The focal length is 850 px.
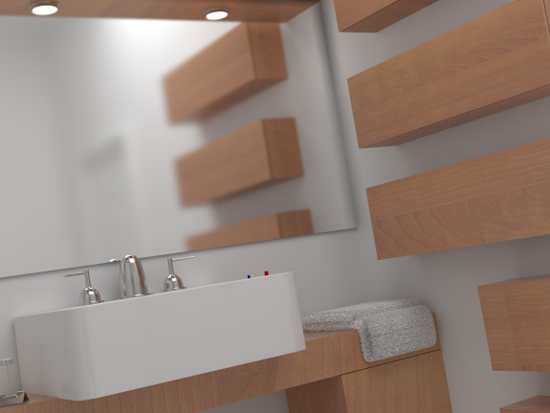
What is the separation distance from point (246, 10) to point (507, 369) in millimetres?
1558

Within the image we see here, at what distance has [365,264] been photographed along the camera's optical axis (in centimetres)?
316

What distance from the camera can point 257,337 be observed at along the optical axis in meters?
2.29

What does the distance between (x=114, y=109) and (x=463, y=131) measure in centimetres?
112

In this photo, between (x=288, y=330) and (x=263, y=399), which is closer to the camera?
(x=288, y=330)

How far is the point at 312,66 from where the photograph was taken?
3.18m

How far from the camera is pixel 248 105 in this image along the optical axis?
3014 mm

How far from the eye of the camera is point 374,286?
3129mm

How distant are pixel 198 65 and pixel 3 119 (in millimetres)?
695

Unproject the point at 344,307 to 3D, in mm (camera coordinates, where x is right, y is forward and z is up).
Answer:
(245, 2977, -353)

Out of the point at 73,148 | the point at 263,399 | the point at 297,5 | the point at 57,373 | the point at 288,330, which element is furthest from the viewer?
the point at 297,5

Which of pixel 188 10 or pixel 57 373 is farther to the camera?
pixel 188 10

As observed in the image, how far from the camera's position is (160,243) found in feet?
9.09

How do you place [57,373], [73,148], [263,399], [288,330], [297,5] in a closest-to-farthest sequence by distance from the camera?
[57,373] < [288,330] < [73,148] < [263,399] < [297,5]

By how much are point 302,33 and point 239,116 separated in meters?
0.45

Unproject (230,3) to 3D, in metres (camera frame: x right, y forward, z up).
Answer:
(-0.16, 3.04, 0.73)

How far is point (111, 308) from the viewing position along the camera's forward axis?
82.5 inches

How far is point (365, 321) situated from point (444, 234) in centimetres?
39

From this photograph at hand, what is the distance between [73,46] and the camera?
8.91 ft

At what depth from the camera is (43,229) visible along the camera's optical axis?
8.48 ft

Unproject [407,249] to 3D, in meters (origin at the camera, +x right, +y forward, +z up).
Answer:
(0.42, 2.70, -0.14)

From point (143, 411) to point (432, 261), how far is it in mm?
1096

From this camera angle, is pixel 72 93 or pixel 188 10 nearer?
pixel 72 93
